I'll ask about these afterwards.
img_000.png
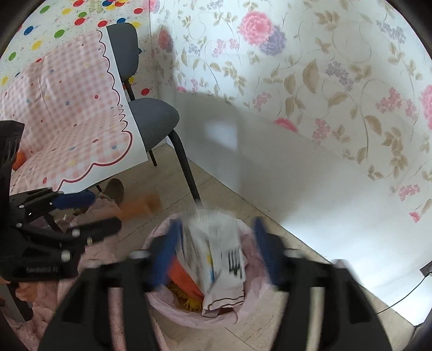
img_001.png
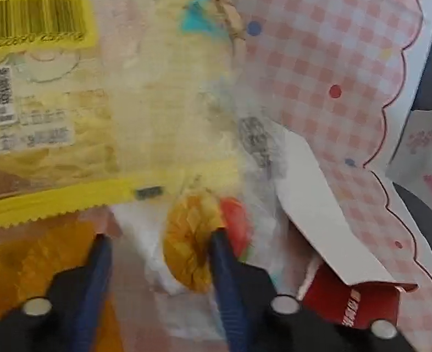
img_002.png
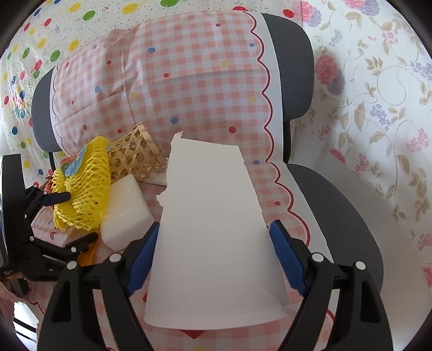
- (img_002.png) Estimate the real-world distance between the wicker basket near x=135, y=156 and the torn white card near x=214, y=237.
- around 184 mm
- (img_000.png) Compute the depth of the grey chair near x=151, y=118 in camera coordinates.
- around 319 mm
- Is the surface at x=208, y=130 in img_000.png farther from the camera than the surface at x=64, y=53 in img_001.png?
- yes
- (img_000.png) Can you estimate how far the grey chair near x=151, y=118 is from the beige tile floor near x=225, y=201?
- around 527 mm
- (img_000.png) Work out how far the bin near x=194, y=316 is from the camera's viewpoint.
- around 233 mm
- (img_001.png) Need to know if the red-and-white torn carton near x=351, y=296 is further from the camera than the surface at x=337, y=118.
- no
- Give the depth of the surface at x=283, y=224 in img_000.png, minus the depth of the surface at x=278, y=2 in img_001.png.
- 358 mm
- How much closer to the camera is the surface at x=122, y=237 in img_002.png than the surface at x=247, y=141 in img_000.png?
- 391 mm
